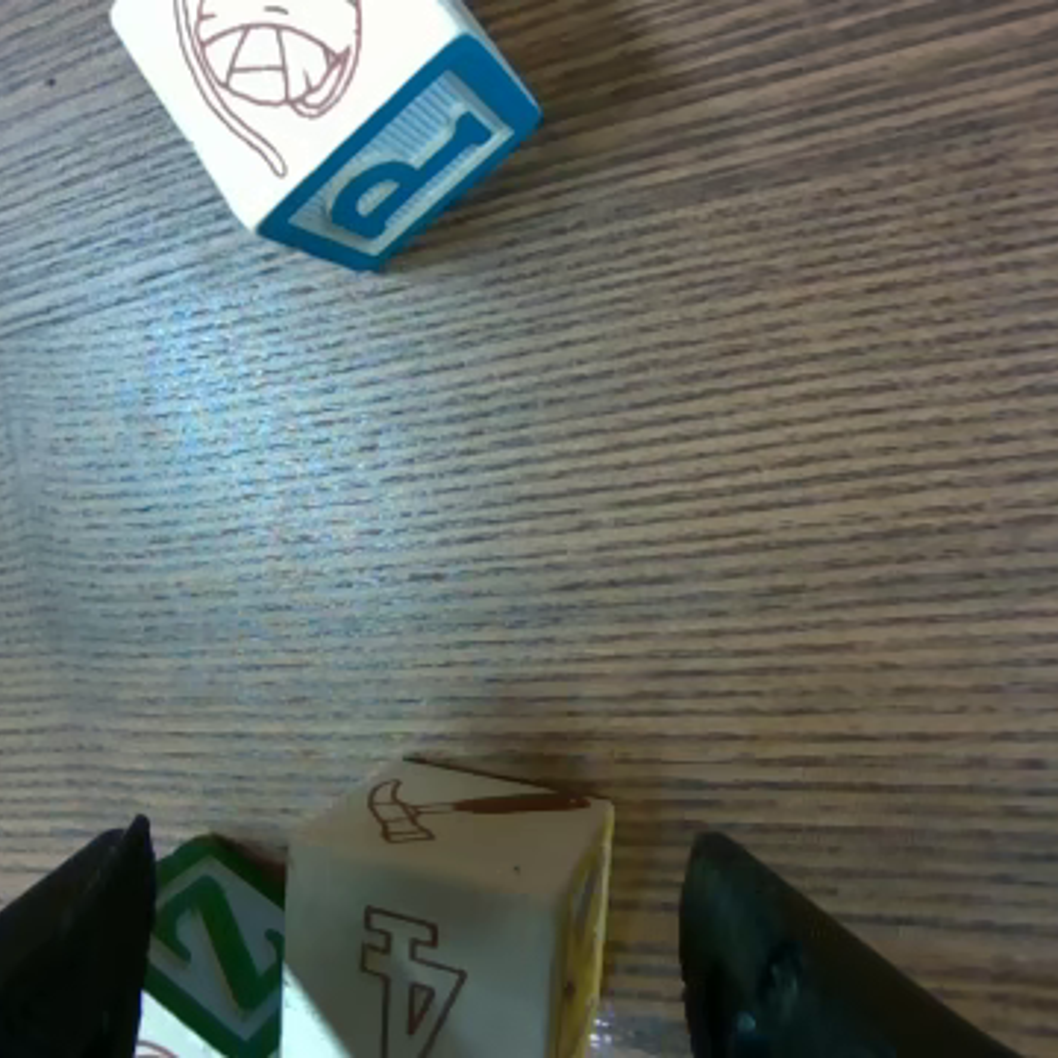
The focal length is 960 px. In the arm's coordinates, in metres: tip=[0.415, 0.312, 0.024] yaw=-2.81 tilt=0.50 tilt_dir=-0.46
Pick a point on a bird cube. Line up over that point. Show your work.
Bird cube: at (351, 104)
Going straight down, the gripper lands at: (427, 863)
Gap right in the picture ≈ -0.008 m
Gap up in the picture ≈ 0.076 m
Picture right, in the arm's axes = (cos(yaw), sin(yaw)) = (cos(-2.81), sin(-2.81)) = (-0.946, -0.326)
Picture up, in the arm's axes = (-sin(yaw), cos(yaw)) = (0.326, -0.946)
Move = gap right × picture right + gap up × picture up = -0.008 × (-0.946, -0.326) + 0.076 × (0.326, -0.946) = (0.032, -0.069) m
Goal = tip + move = (0.415, 0.312) + (0.032, -0.069) = (0.447, 0.243) m
Distance to move = √(0.032² + (-0.069)²) = 0.076 m
Lined up before the move (within 0.02 m)? 0.076 ≥ 0.02, so no
